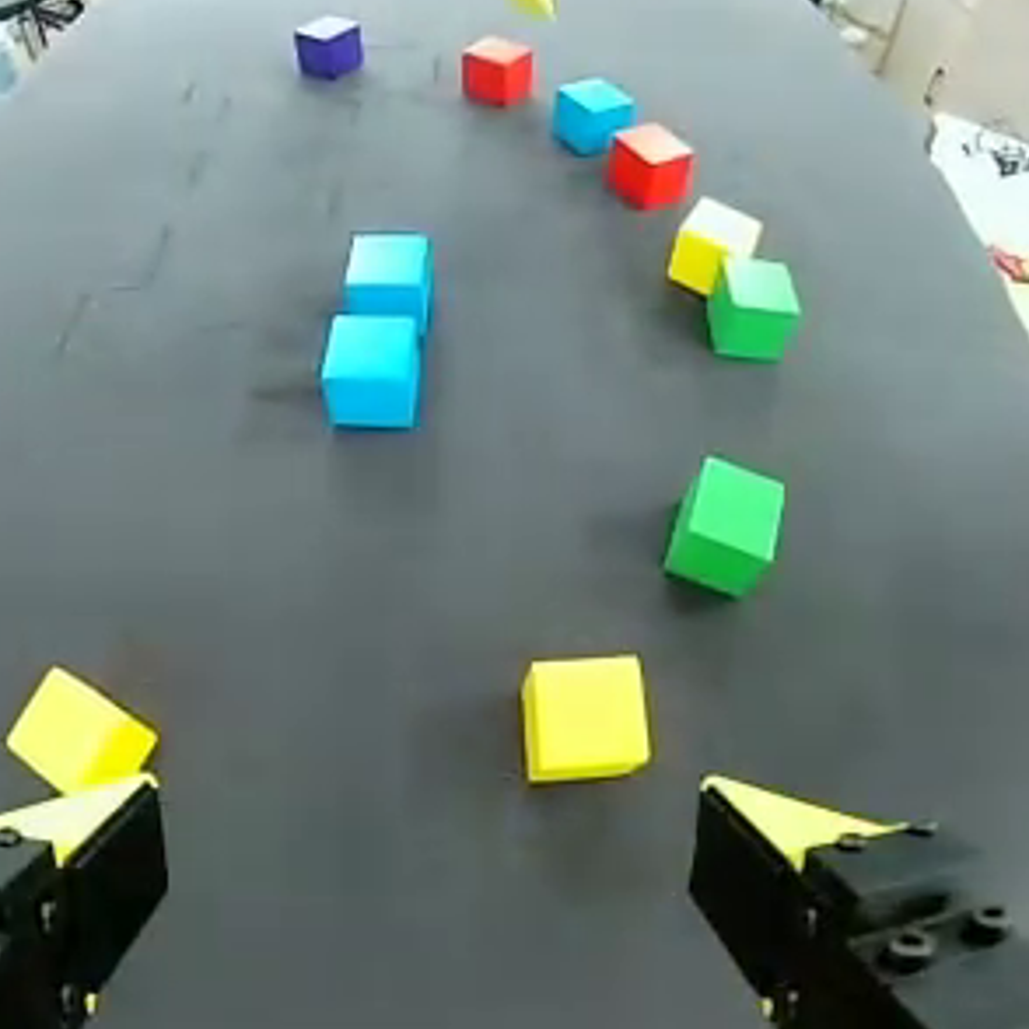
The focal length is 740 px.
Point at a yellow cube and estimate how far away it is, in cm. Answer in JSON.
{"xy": [582, 705], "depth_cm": 19.3}
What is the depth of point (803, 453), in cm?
26.3
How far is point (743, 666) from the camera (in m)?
0.225
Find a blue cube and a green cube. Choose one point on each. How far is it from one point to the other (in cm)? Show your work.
Blue cube: pixel (372, 362), depth ≈ 25.1 cm
Green cube: pixel (729, 512), depth ≈ 21.9 cm
Difference in the image plane ≈ 12.6 cm
Depth difference = 25.1 − 21.9 = 3.2 cm
Straight-line distance = √(difference in the image plane² + depth difference²) = √(12.6² + 3.2²) = 13.0 cm
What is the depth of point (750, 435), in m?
0.268
